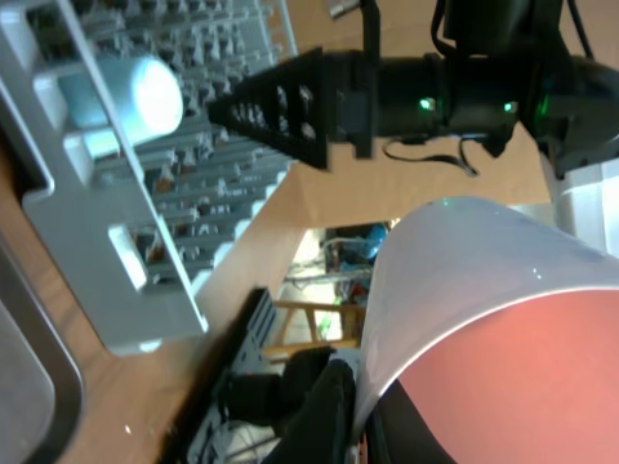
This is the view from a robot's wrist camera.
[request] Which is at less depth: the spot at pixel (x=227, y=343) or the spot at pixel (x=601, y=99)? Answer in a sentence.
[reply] The spot at pixel (x=601, y=99) is in front.
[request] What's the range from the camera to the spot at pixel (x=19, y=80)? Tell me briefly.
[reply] Estimated at 287 mm.
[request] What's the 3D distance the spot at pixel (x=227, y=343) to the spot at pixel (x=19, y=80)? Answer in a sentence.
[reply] They're about 410 mm apart.
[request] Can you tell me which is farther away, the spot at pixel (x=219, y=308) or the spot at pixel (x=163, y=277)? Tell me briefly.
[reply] Probably the spot at pixel (x=219, y=308).
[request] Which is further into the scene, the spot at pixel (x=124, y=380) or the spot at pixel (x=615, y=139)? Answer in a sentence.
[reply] The spot at pixel (x=124, y=380) is further.
